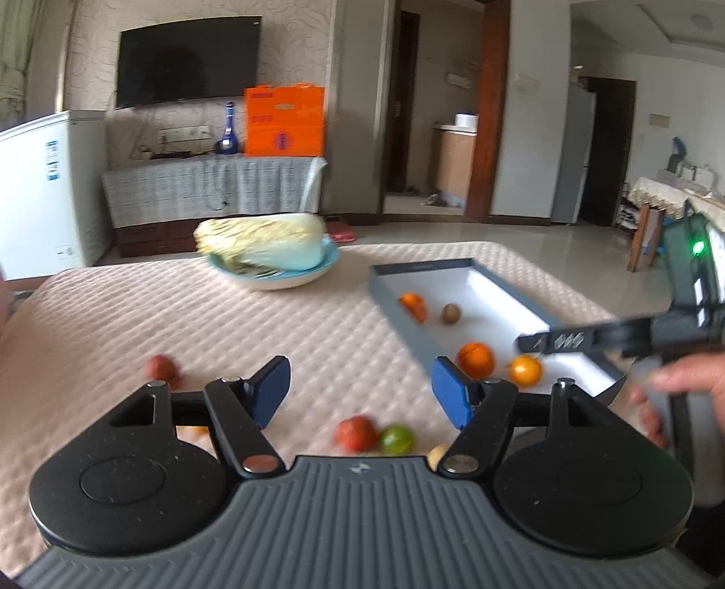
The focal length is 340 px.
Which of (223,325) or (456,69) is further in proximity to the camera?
(456,69)

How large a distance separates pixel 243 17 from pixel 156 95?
698 millimetres

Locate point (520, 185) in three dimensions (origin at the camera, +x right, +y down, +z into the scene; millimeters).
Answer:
(1380, -856, 2624)

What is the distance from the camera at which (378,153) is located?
7.064 feet

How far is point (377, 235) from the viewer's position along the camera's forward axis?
2.217 m

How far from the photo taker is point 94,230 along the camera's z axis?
141.4 cm

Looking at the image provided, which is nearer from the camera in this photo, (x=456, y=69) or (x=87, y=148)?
(x=87, y=148)

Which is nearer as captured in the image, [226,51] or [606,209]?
[226,51]

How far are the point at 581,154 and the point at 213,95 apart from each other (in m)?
3.229

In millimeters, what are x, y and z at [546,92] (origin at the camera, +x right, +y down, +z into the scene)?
(1587, -1655, 2248)

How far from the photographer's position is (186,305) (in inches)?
15.85

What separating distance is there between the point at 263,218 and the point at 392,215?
211.0 cm

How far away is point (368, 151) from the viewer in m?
2.127

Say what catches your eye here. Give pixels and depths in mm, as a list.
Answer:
- red fruit (356,433): 225 mm
- tray (403,317): 360 mm
- green fruit (397,438): 228 mm

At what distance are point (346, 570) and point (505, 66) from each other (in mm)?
2902

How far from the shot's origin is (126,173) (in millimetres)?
1384

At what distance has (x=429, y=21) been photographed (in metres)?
2.727

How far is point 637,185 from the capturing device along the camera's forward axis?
1.816 meters
